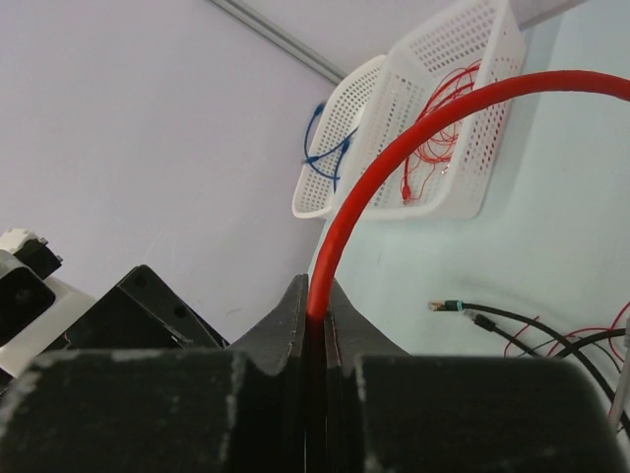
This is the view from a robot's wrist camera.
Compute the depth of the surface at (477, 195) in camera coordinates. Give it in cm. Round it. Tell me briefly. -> The surface at (477, 195) sits about 50 cm away.
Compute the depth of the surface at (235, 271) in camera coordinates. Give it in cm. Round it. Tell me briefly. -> The surface at (235, 271) sits about 85 cm away.
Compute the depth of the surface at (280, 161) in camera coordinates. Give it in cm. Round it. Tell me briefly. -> The surface at (280, 161) sits about 89 cm away.
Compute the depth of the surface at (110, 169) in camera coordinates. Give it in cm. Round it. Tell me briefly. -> The surface at (110, 169) sits about 73 cm away.
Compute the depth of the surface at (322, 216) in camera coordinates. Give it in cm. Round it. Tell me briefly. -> The surface at (322, 216) sits about 77 cm away.
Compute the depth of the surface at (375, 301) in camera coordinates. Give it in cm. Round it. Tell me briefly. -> The surface at (375, 301) sits about 64 cm away.
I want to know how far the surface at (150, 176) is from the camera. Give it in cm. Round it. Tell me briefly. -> Somewhere near 76 cm.
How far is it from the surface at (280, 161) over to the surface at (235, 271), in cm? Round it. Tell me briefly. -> Roughly 27 cm in a straight line.
